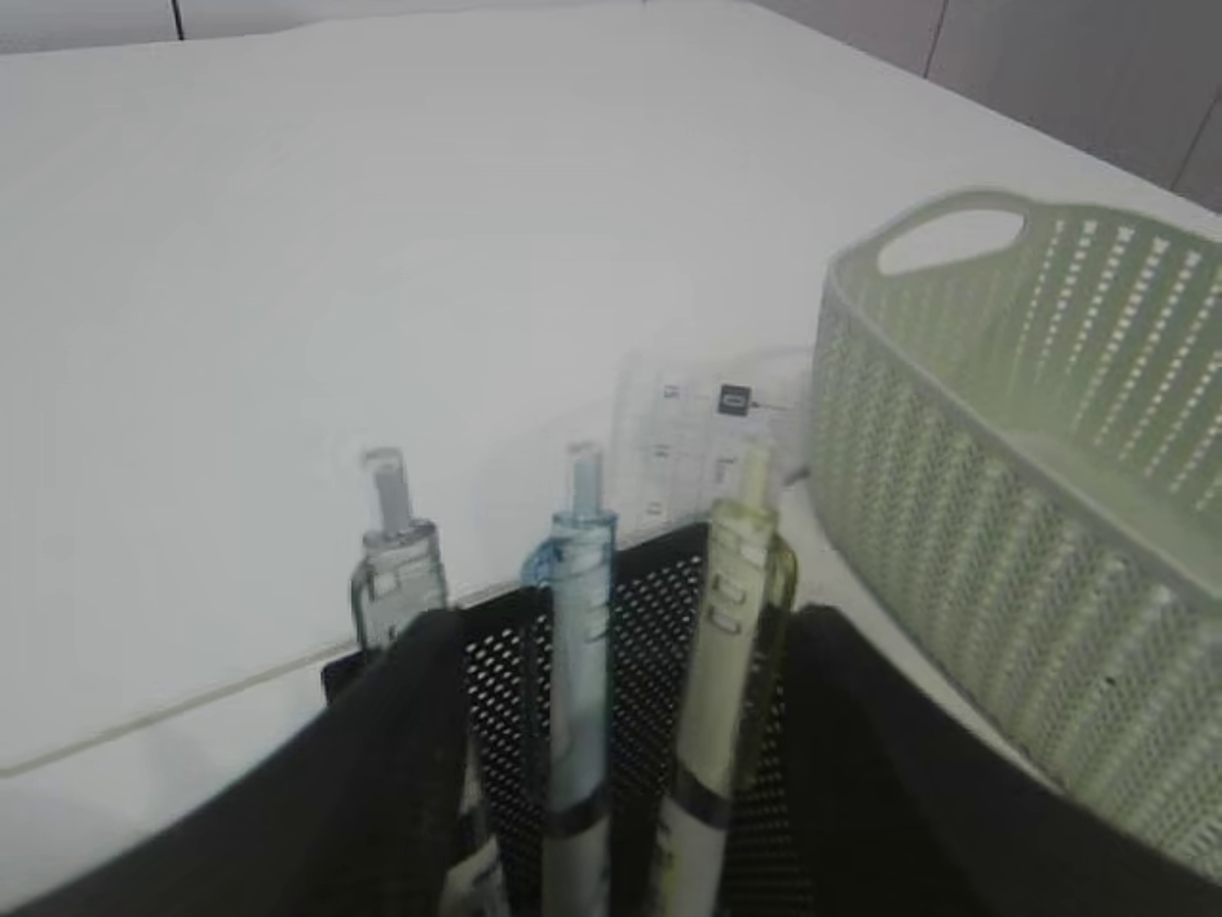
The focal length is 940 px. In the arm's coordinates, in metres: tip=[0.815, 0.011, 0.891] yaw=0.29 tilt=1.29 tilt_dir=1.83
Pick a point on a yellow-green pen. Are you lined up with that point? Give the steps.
Yellow-green pen: at (739, 595)
Going straight down, the gripper lands at: (587, 895)
Offset right in the image ≈ 0.019 m
Offset up in the image ≈ 0.025 m
Image right, in the arm's axes = (cos(yaw), sin(yaw)) = (cos(0.29), sin(0.29)) = (0.958, 0.286)
Image up, in the arm's axes = (-sin(yaw), cos(yaw)) = (-0.286, 0.958)
Move = offset right * image right + offset up * image up = 0.019 * (0.958, 0.286) + 0.025 * (-0.286, 0.958) = (0.011, 0.029) m
New position = tip + move = (0.815, 0.011) + (0.011, 0.029) = (0.826, 0.040) m
Distance to move = sqrt(0.011^2 + 0.029^2) = 0.031 m
Lined up (within 0.02 m)? 0.031 >= 0.02, so no
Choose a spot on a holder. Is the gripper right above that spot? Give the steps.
Holder: at (657, 610)
Going straight down, the gripper lands at: (587, 895)
Offset right in the image ≈ 0.009 m
Offset up in the image ≈ 0.037 m
Image right, in the arm's axes = (cos(yaw), sin(yaw)) = (cos(0.29), sin(0.29)) = (0.958, 0.286)
Image up, in the arm's axes = (-sin(yaw), cos(yaw)) = (-0.286, 0.958)
Move = offset right * image right + offset up * image up = 0.009 * (0.958, 0.286) + 0.037 * (-0.286, 0.958) = (-0.002, 0.038) m
New position = tip + move = (0.815, 0.011) + (-0.002, 0.038) = (0.813, 0.049) m
Distance to move = sqrt((-0.002)^2 + 0.038^2) = 0.038 m
Lined up (within 0.02 m)? 0.038 >= 0.02, so no
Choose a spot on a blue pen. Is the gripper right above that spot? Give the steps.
Blue pen: at (579, 629)
Going straight down, the gripper lands at: (587, 895)
Offset right in the image ≈ -0.005 m
Offset up in the image ≈ 0.025 m
Image right, in the arm's axes = (cos(yaw), sin(yaw)) = (cos(0.29), sin(0.29)) = (0.958, 0.286)
Image up, in the arm's axes = (-sin(yaw), cos(yaw)) = (-0.286, 0.958)
Move = offset right * image right + offset up * image up = -0.005 * (0.958, 0.286) + 0.025 * (-0.286, 0.958) = (-0.012, 0.023) m
New position = tip + move = (0.815, 0.011) + (-0.012, 0.023) = (0.803, 0.034) m
Distance to move = sqrt((-0.012)^2 + 0.023^2) = 0.026 m
Lined up (within 0.02 m)? 0.026 >= 0.02, so no
